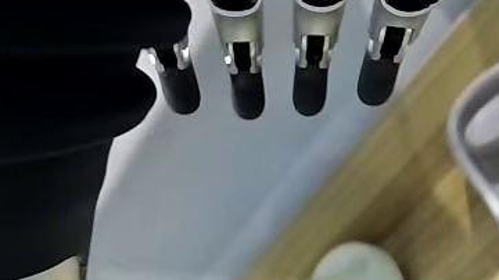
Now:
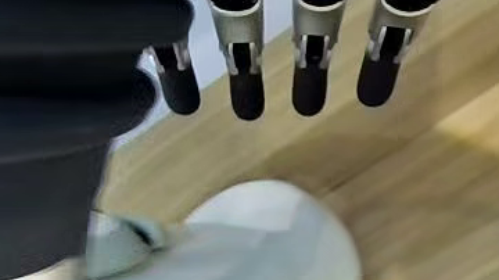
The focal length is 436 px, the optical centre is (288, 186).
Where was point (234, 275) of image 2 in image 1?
out of view
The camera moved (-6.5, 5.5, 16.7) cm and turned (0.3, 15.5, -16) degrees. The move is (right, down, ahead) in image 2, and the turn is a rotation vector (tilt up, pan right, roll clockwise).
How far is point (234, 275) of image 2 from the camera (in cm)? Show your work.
Match in image 1: out of view, so can't triangulate
Depth by eye ≈ 17.3 cm
